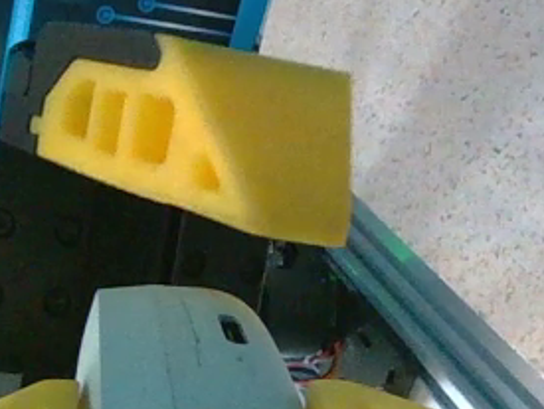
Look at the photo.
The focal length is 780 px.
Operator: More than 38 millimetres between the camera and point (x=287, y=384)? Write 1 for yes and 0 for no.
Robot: 1
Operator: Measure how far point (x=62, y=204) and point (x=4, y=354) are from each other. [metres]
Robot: 0.035
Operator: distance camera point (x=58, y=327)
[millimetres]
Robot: 171
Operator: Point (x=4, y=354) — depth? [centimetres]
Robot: 16.7
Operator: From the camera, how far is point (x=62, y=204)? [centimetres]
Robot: 16.8
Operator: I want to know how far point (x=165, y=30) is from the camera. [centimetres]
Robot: 76.4
